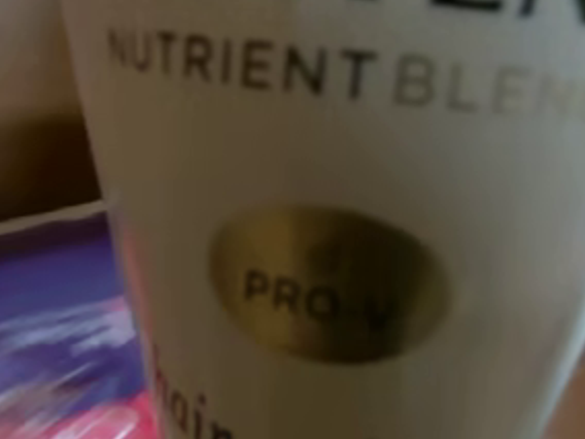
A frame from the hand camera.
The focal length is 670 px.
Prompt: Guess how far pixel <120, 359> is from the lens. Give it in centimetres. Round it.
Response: 23 cm

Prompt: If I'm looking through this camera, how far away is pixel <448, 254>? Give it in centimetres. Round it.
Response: 5 cm

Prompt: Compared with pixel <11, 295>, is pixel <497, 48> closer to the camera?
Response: Yes

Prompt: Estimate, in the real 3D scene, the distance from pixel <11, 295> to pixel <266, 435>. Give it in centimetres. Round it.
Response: 18 cm

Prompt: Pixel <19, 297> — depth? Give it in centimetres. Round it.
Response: 21 cm

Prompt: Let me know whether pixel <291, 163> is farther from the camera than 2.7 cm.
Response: Yes

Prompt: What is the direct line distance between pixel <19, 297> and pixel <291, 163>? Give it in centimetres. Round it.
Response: 19 cm

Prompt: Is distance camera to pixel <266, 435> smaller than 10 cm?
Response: Yes

